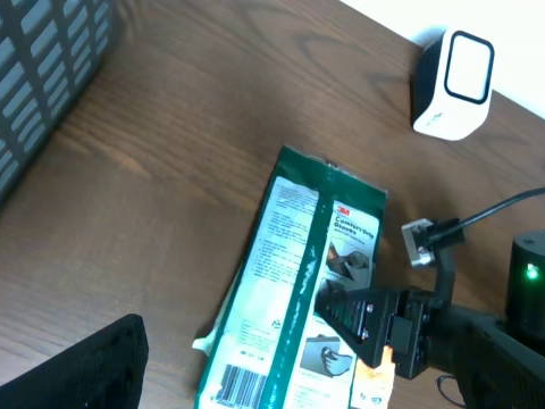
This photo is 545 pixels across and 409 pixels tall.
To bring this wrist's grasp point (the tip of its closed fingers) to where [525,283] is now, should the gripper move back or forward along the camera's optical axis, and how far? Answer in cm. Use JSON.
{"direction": "forward", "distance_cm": 13.9}

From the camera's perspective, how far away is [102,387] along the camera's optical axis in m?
0.080

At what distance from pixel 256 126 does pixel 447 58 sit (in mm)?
256

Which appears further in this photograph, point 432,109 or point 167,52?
point 432,109

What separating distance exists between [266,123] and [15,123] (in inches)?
9.65

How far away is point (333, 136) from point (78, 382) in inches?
16.46

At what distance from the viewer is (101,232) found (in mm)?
352

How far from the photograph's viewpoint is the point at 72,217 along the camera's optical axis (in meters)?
0.348

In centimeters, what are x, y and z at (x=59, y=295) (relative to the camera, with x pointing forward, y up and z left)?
(32.9, -7.9, 18.3)

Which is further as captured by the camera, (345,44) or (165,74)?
(345,44)

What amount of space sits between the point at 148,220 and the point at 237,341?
14.3cm

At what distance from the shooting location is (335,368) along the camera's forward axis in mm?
357

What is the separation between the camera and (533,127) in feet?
1.901

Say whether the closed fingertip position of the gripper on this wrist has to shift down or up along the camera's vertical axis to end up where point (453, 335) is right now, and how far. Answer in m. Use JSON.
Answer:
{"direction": "down", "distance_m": 0.069}

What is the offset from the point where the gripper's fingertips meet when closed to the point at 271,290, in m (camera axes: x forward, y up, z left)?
(0.259, -0.048, 0.005)

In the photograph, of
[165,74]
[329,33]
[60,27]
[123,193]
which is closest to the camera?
[60,27]

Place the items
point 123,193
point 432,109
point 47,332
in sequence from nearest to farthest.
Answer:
point 47,332, point 123,193, point 432,109

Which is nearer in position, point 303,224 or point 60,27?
point 60,27

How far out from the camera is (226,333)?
1.107ft

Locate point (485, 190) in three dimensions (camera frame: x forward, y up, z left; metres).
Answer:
(0.511, 0.020, -0.307)

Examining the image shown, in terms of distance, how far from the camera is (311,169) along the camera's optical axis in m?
0.426

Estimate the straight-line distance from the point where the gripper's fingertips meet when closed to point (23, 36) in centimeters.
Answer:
22.6

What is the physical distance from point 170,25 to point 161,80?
74 millimetres

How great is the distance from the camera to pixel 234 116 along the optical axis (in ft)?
1.390

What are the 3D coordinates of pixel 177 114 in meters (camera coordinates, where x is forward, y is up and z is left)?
(0.405, 0.097, 0.101)

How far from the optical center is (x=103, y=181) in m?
0.364

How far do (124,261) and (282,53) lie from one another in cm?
30.9
